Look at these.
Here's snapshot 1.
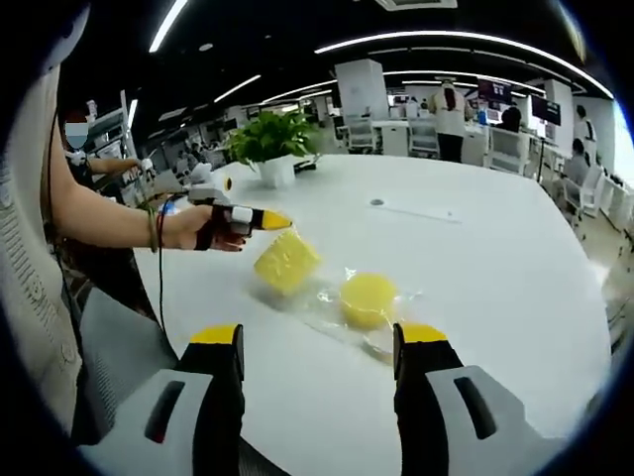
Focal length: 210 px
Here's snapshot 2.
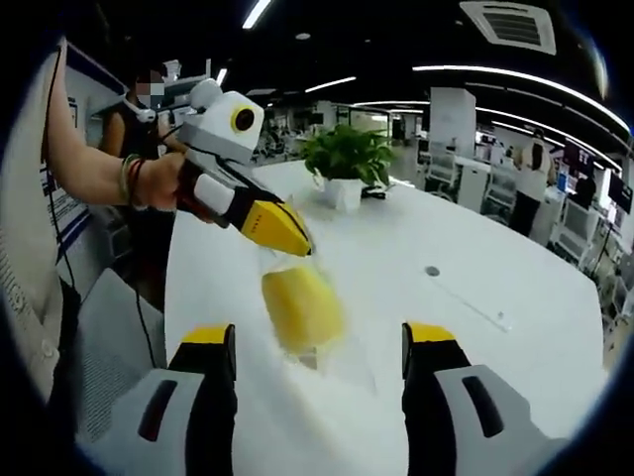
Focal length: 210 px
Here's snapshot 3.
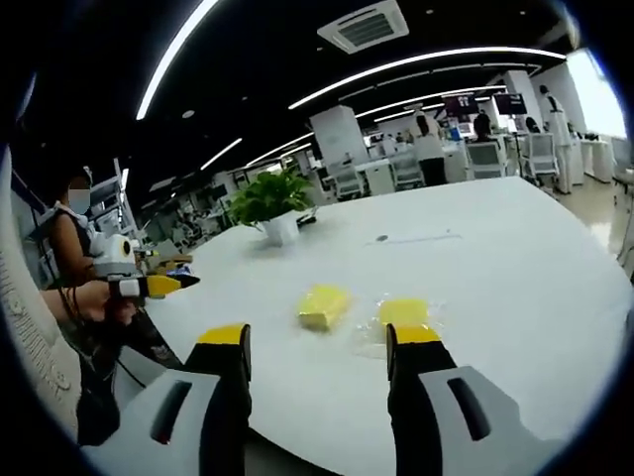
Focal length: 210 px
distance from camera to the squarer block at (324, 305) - 37.4 cm
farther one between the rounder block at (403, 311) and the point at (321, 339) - The point at (321, 339)
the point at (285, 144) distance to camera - 554.3 cm
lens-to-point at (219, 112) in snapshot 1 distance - 475.0 cm
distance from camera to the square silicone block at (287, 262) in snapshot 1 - 33.5 cm
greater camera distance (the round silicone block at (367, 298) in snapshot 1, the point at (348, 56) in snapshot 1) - The point at (348, 56) in snapshot 1
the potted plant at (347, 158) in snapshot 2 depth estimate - 66.6 cm
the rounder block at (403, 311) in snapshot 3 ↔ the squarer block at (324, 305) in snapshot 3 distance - 14.8 cm
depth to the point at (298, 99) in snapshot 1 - 489.2 cm
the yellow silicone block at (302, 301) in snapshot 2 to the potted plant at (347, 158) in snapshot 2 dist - 60.8 cm
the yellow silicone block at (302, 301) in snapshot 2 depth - 15.3 cm
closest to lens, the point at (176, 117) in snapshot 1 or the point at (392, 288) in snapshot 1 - The point at (392, 288) in snapshot 1
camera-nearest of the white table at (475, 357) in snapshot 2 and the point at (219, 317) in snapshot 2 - The white table at (475, 357) in snapshot 2
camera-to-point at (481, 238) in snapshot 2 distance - 57.9 cm
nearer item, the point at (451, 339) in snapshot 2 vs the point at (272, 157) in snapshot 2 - The point at (451, 339) in snapshot 2
